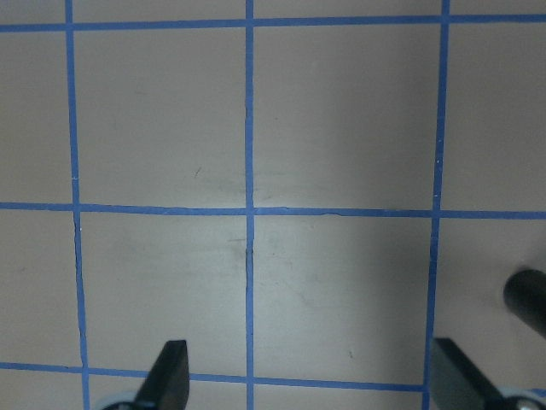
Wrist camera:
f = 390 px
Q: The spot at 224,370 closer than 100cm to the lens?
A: yes
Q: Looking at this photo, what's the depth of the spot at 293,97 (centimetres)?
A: The depth is 50.5cm.
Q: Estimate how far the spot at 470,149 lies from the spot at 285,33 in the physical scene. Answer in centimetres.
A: They're about 27.5cm apart.
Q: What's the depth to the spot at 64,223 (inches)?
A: 21.6in or so.
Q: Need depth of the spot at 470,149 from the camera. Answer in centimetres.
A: Depth: 49.5cm.
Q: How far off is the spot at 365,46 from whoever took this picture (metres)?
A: Depth: 0.491m.
